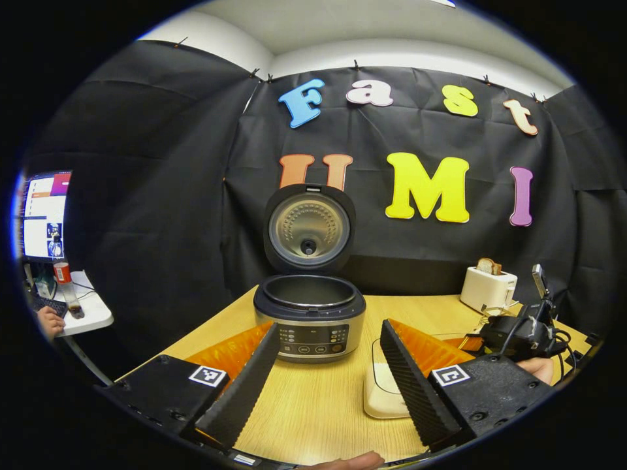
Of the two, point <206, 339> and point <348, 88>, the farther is point <348, 88>.
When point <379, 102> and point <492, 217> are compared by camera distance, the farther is point <379, 102>.
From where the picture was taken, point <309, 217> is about 18.4 in away.
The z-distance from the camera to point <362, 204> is 29.1 in.
